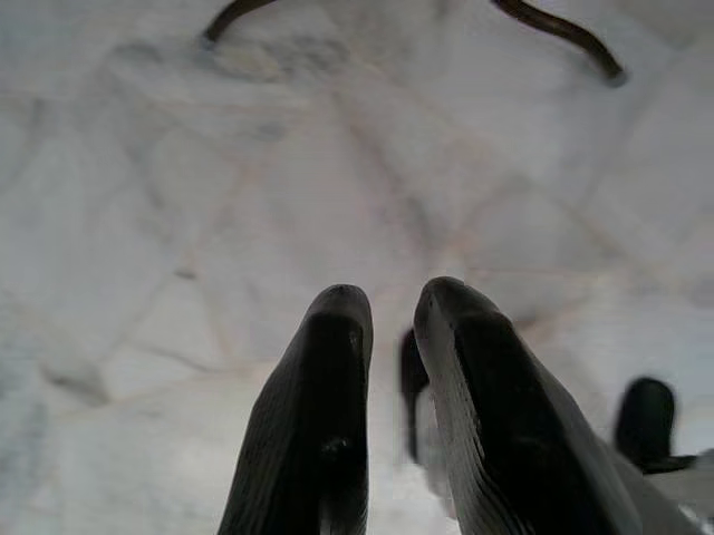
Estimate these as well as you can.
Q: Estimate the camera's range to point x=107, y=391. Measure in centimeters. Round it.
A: 73
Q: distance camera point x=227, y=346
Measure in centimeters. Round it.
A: 70
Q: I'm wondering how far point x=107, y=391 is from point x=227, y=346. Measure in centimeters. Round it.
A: 22
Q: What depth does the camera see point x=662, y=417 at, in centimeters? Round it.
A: 64
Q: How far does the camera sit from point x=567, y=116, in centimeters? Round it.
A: 73
